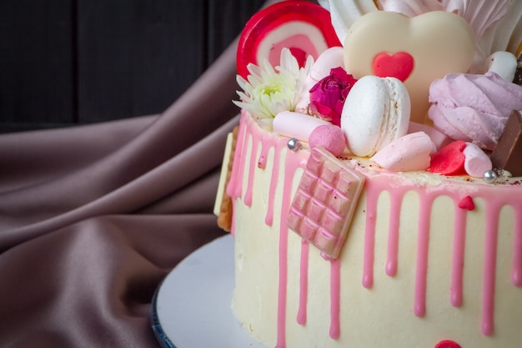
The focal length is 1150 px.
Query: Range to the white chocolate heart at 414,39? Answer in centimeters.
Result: 61.4 centimeters
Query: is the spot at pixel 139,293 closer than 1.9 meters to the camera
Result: yes
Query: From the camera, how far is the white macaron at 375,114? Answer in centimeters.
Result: 58.0 centimeters
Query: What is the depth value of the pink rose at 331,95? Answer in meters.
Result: 0.611 meters
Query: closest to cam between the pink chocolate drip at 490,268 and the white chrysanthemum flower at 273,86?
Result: the pink chocolate drip
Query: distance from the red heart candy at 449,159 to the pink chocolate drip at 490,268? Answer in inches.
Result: 2.3 inches
